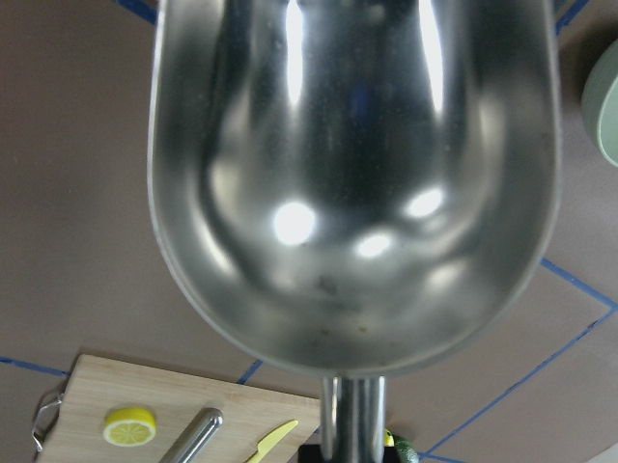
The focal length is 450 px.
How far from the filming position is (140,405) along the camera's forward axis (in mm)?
534

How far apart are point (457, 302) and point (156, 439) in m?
0.575

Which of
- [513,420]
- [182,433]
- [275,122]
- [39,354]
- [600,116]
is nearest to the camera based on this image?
[275,122]

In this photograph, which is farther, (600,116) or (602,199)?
(602,199)

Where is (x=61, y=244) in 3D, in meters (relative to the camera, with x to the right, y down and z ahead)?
(-0.226, 0.013, 0.406)

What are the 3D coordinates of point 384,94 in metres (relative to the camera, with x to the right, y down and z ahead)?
(0.022, -0.040, 0.132)

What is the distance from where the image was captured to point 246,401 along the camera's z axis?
567mm

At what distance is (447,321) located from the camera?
0.121m

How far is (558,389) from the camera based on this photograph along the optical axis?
2.382 ft

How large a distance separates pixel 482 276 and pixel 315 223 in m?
0.050

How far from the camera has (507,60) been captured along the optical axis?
0.135 m

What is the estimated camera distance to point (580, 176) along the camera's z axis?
468mm

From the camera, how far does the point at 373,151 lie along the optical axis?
130 mm

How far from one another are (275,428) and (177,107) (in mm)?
572

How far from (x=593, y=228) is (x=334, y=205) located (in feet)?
1.658

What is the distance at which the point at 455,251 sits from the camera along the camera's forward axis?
12.9cm

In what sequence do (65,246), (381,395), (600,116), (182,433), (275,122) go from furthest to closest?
(182,433) > (65,246) > (600,116) > (275,122) > (381,395)

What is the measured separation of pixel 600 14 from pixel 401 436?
629 millimetres

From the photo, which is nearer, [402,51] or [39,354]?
[402,51]

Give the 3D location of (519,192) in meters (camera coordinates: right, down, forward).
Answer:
(0.062, -0.011, 0.133)

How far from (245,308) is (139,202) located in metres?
0.308

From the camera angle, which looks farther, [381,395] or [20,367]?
[20,367]

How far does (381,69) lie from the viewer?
133 millimetres
